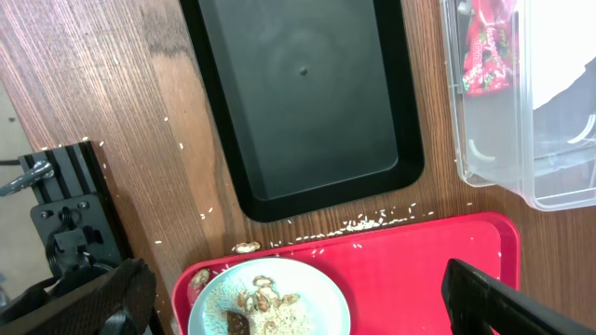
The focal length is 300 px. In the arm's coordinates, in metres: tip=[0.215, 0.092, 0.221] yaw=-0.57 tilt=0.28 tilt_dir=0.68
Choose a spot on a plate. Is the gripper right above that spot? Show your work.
Plate: at (296, 277)
Going straight down, the gripper lands at: (278, 157)
Error right in the picture ≈ 0.021 m
Error up in the picture ≈ -0.139 m
Picture right, in the arm's axes = (cos(yaw), sin(yaw)) = (cos(-0.57), sin(-0.57)) = (0.842, -0.540)
Picture up, in the arm's axes = (-sin(yaw), cos(yaw)) = (0.540, 0.842)
Move = error right · picture right + error up · picture up = 0.021 · (0.842, -0.540) + (-0.139) · (0.540, 0.842) = (-0.057, -0.128) m
Goal = tip + move = (0.215, 0.092) + (-0.057, -0.128) = (0.158, -0.036) m
Length of the move = √((-0.057)² + (-0.128)²) = 0.140 m
Lined up (within 0.02 m)? 0.140 ≥ 0.02, so no
